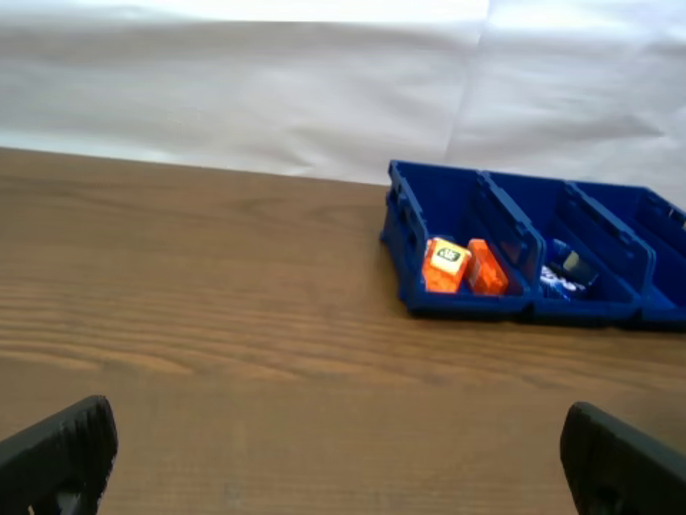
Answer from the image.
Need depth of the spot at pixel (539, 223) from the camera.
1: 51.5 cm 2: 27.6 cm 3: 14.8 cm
1: 51.5 cm
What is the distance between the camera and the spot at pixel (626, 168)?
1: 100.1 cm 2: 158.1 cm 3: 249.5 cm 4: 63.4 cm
4: 63.4 cm
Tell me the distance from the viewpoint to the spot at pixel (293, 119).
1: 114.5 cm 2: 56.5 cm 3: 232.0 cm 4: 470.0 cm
2: 56.5 cm
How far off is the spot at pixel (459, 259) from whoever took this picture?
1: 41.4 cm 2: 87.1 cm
1: 41.4 cm
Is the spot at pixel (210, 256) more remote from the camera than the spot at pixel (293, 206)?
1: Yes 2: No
2: No
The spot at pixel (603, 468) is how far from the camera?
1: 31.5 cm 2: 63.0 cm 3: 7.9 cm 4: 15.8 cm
3: 7.9 cm
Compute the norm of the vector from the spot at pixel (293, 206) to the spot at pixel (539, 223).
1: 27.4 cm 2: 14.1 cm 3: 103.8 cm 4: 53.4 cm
1: 27.4 cm
